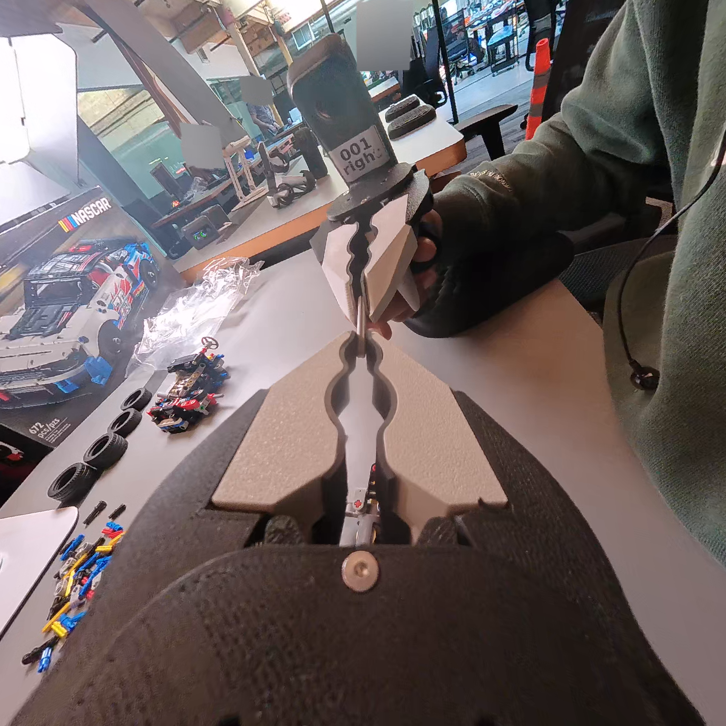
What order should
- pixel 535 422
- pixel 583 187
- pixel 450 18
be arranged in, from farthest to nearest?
pixel 450 18, pixel 583 187, pixel 535 422

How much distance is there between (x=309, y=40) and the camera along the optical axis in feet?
15.46

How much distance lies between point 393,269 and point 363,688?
0.16 meters

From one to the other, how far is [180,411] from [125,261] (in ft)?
1.31

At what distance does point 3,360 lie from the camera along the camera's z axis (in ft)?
1.46

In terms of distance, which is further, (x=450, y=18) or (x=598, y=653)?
(x=450, y=18)

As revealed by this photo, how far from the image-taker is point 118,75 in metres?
4.27

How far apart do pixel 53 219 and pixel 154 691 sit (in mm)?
709

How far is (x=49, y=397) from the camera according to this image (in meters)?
0.48

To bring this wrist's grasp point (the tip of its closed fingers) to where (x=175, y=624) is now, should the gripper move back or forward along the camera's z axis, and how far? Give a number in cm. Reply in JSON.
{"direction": "back", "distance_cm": 10.8}

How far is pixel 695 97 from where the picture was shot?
0.588ft

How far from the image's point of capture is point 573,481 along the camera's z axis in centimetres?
17.8

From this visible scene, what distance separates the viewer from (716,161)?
0.419ft

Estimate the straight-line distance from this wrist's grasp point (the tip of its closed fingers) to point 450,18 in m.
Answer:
6.62

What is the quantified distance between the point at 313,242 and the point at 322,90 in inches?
3.59

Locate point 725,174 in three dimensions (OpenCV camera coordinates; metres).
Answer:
(0.142, -0.074, 0.119)

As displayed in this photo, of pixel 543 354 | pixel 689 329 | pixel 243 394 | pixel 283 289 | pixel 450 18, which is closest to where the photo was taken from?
pixel 689 329

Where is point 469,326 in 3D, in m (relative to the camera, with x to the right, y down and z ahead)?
(0.104, -0.035, 0.296)

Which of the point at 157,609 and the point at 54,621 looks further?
the point at 54,621

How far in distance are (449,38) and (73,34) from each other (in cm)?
467.6

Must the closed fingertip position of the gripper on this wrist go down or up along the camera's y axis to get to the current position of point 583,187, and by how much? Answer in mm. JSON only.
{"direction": "up", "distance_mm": 158}

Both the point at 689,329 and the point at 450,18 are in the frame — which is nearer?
the point at 689,329

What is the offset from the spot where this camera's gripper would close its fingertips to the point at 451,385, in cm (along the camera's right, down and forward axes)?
(7.5, 3.4, 10.7)

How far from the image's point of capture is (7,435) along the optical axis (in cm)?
45.4

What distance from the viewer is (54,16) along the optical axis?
263.2 centimetres

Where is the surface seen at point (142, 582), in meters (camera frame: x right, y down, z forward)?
(-0.038, 0.037, 0.052)

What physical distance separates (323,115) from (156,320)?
491 mm
